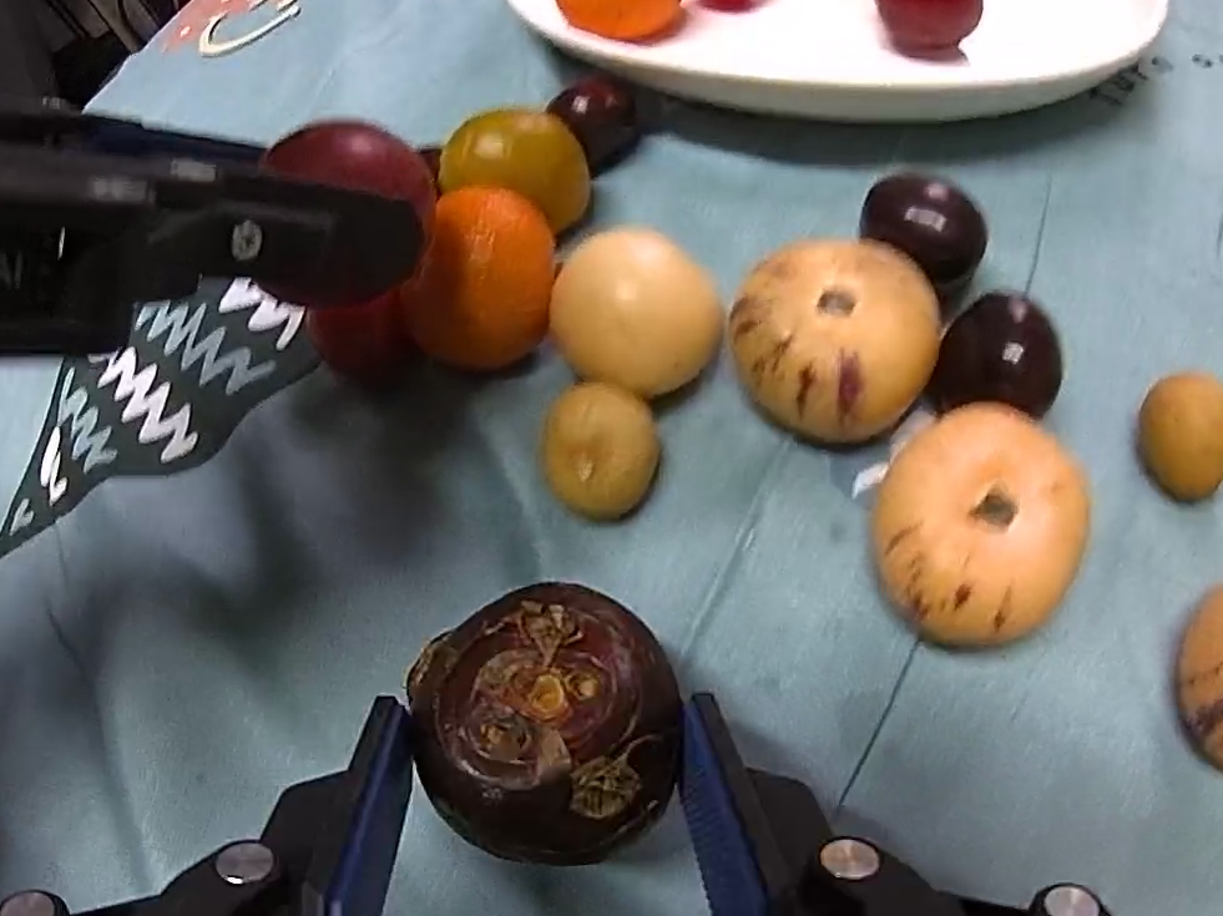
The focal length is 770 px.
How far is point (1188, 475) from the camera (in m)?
0.123
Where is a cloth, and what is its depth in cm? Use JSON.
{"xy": [112, 616], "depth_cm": 19.7}
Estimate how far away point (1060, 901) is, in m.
0.064
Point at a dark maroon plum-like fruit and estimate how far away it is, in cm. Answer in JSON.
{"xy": [999, 352], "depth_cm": 13.4}
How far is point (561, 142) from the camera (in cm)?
18.8
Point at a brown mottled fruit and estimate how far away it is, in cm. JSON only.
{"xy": [549, 718], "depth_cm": 11.4}
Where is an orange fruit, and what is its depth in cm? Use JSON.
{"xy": [480, 295], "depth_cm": 16.8}
